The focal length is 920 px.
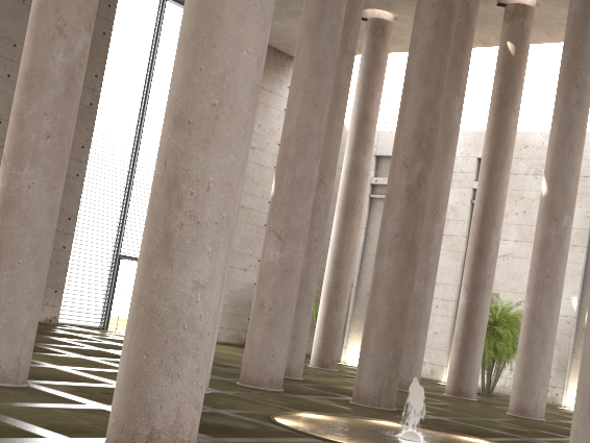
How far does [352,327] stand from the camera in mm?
32067

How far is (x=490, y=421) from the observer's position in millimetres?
17441

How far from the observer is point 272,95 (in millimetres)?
32943

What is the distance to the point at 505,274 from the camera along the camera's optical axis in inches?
1116

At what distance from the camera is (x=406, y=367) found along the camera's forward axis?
22291mm

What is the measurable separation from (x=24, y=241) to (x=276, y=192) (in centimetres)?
628

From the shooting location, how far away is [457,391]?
22.9m

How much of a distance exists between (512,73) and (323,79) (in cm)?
824

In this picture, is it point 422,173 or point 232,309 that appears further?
point 232,309

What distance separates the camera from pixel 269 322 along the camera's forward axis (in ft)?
55.0

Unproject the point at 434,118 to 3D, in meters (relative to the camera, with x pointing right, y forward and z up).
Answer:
(2.57, 17.01, 1.90)

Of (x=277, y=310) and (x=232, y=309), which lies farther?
(x=232, y=309)

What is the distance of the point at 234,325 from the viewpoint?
32.2 meters

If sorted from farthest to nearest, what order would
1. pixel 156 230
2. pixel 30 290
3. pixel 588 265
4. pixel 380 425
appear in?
pixel 588 265
pixel 380 425
pixel 30 290
pixel 156 230

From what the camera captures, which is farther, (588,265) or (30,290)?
(588,265)

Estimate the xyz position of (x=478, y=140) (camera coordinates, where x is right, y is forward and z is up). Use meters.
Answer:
(5.99, 29.88, 2.65)

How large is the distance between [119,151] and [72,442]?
20895 mm

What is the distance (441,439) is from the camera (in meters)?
13.2

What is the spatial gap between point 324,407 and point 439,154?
373 inches

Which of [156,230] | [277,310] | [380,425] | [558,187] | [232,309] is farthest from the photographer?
[232,309]

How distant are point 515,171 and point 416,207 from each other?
509 inches

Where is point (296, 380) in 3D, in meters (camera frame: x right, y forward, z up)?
(0.04, 19.98, -3.46)

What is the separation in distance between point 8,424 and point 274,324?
27.4 feet
